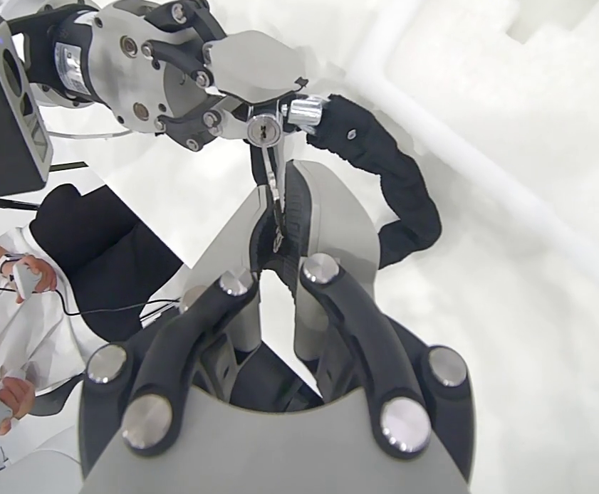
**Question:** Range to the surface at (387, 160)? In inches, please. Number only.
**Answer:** 8.7

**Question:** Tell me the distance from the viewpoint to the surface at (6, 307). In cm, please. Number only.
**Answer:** 70.9

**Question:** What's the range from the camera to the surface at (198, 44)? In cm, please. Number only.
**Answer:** 16.6

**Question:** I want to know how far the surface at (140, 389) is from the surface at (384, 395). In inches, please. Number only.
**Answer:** 1.8

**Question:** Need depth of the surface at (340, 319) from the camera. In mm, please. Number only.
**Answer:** 82

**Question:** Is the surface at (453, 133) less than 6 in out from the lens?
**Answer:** no

